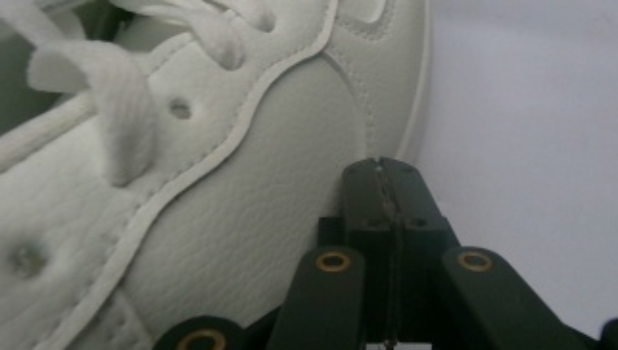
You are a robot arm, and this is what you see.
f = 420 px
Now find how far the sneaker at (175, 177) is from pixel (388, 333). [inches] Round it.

Roughly 2 inches.

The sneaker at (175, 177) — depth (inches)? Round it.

3 inches, roughly.

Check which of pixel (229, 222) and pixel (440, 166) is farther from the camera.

Pixel (440, 166) is farther.

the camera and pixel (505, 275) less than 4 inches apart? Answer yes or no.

Yes

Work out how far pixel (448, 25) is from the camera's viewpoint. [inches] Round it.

Pixel (448, 25) sits about 7 inches away.

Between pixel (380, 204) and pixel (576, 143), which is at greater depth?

Pixel (576, 143) is the farther one.

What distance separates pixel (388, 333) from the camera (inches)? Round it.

Estimated at 3 inches.

